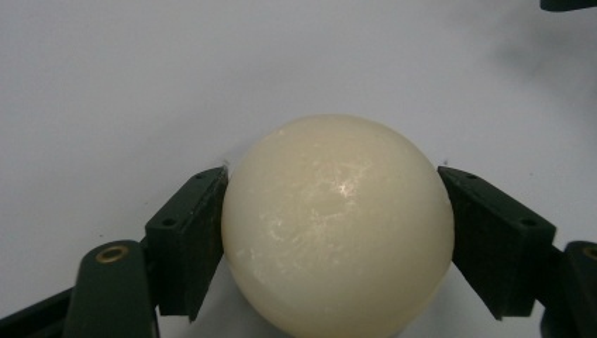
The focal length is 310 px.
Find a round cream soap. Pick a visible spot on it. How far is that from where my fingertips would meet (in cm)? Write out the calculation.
Where the fingertips would meet: at (324, 189), depth ~ 11.4 cm
Round cream soap: at (338, 218), depth ~ 7.1 cm
Ahead = object depth - fingertip depth = 7.1 - 11.4 = -4.3 cm
Right of the fingertips ~ 0.0 cm
Down from the fingertips ~ 0.4 cm
Straight-line distance = sqrt(ahead**2 + right**2 + down**2) = sqrt((-4.3)**2 + 0.0**2 + 0.4**2) = 4.3 cm
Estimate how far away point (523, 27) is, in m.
0.17
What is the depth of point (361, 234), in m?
0.07
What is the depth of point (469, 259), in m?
0.08
